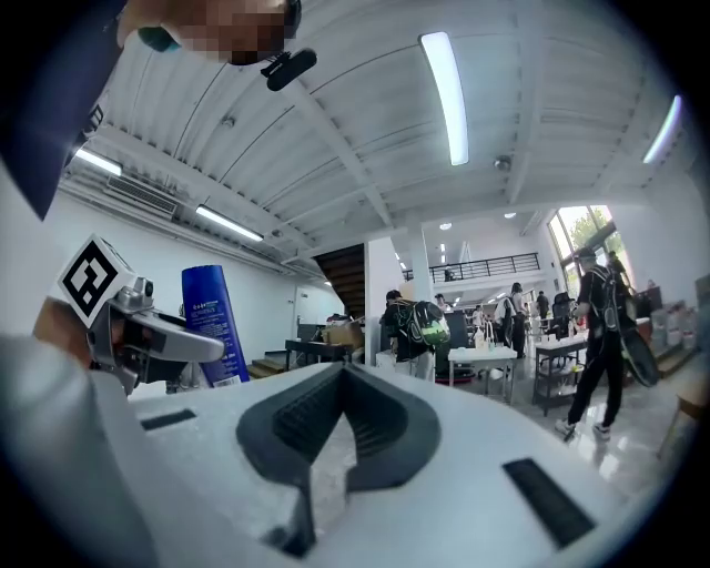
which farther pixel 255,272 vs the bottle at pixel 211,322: Pixel 255,272.
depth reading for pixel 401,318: 5.0 feet.
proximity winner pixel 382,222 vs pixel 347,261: Pixel 382,222.
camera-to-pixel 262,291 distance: 13.5 feet.
